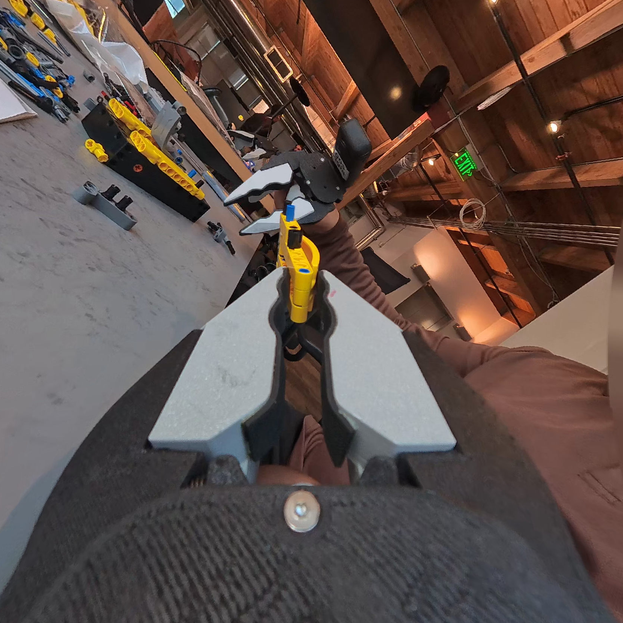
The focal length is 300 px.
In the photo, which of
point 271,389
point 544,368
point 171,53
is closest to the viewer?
point 271,389

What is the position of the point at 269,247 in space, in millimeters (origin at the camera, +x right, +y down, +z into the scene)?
(-89, -138, 634)

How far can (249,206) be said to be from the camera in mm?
708

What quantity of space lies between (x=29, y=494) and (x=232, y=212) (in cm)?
60.0

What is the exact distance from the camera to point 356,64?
11.630 ft

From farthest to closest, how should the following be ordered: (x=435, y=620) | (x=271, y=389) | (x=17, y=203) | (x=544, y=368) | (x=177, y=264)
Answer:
(x=544, y=368) → (x=177, y=264) → (x=17, y=203) → (x=271, y=389) → (x=435, y=620)

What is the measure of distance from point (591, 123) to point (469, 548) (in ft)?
13.87

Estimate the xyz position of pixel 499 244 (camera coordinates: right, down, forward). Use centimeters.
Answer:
(277.6, -100.4, 449.3)

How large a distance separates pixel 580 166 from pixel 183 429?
4.51 meters

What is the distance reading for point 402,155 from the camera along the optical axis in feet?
12.91

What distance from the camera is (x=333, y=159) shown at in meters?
0.40

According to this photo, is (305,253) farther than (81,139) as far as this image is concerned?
No

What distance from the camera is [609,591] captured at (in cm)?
19.0

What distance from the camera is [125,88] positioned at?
1.234 ft

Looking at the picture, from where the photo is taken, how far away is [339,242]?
51.2 centimetres

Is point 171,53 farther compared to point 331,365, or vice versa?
point 171,53

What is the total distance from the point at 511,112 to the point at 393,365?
4637 millimetres

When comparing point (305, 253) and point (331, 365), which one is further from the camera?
point (305, 253)

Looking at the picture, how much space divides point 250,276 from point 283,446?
0.24 m

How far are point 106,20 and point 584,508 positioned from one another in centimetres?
81.2

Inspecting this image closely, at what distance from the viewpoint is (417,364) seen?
3.31 inches

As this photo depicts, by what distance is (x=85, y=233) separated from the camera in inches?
5.62

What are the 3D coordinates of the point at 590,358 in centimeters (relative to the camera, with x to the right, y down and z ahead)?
(214.6, 35.6, 239.7)
